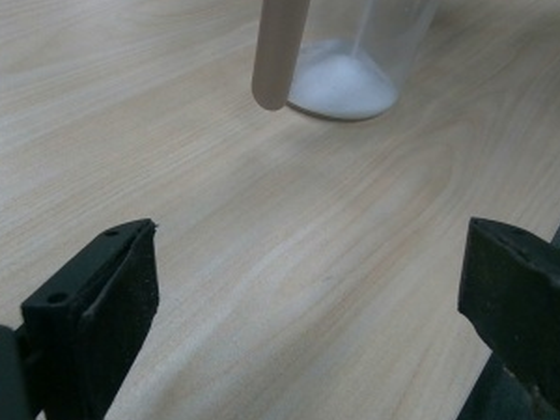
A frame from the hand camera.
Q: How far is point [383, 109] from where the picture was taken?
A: 216 mm
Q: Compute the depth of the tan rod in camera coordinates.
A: 152 mm
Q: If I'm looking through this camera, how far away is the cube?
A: I can't see the cube here.
